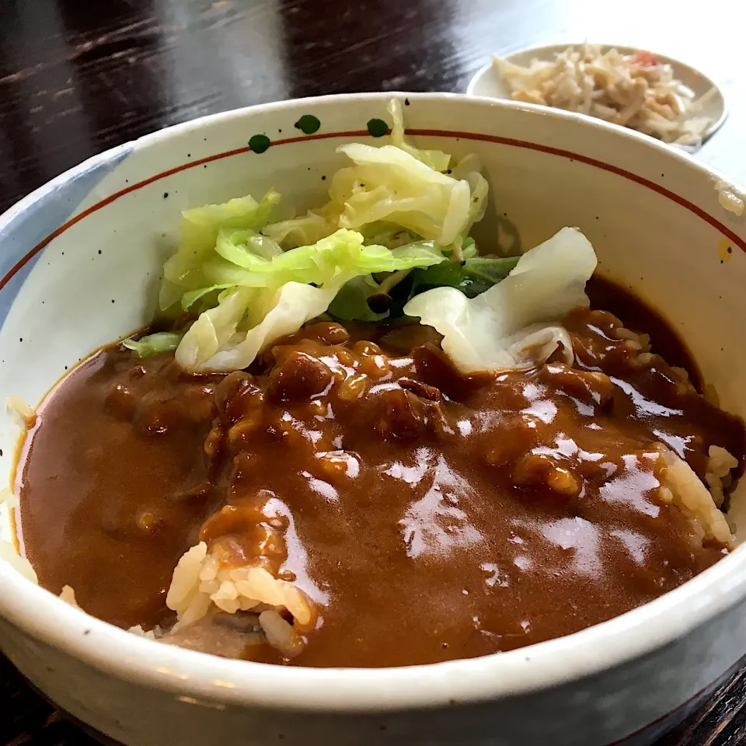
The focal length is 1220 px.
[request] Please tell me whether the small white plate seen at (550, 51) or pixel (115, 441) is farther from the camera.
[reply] small white plate seen at (550, 51)
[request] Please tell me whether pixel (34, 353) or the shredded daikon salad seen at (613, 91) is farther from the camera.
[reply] shredded daikon salad seen at (613, 91)
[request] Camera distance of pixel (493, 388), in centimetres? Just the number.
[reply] 27.4
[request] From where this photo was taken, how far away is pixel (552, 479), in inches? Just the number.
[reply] 9.8
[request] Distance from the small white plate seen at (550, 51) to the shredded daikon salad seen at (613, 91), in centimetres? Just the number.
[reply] 4.1
